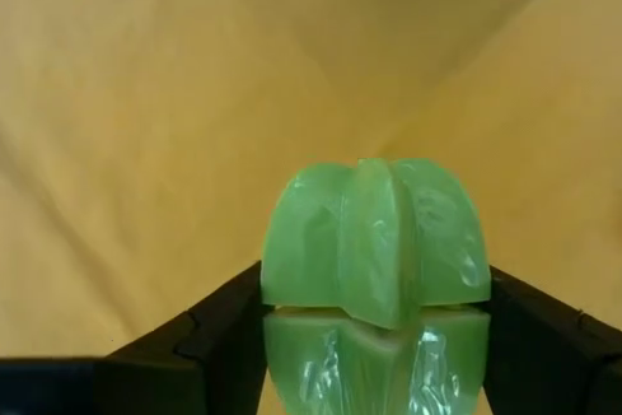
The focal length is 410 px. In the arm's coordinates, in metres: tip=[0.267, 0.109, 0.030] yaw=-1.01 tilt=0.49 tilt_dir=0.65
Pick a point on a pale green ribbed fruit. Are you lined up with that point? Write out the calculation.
Pale green ribbed fruit: at (374, 274)
Where the gripper would land: (358, 279)
Error right in the picture: about 0.002 m
Error up in the picture: about 0.003 m
Picture right, in the arm's axes = (cos(yaw), sin(yaw)) = (cos(-1.01), sin(-1.01)) = (0.532, -0.847)
Picture up, in the arm's axes = (-sin(yaw), cos(yaw)) = (0.847, 0.532)
Move = error right * picture right + error up * picture up = 0.002 * (0.532, -0.847) + 0.003 * (0.847, 0.532) = (0.004, 0.000) m
New position = tip + move = (0.267, 0.109) + (0.004, 0.000) = (0.271, 0.109) m
Length of the move = sqrt(0.004^2 + 0.000^2) = 0.004 m
Lined up (within 0.02 m)? 0.004 < 0.02, so yes
